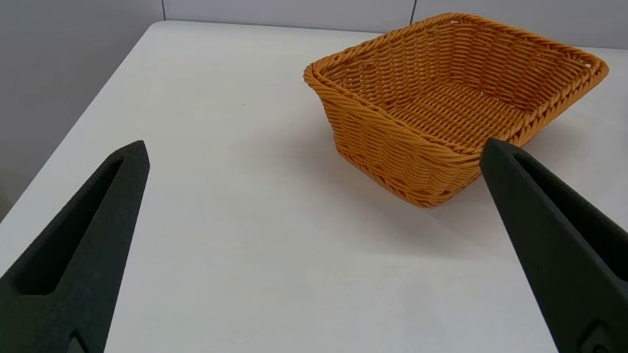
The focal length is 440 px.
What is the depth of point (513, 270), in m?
0.354
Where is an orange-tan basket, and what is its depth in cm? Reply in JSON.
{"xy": [454, 104], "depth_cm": 53.7}
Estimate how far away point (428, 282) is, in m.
0.341
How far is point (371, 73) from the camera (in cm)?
47.7
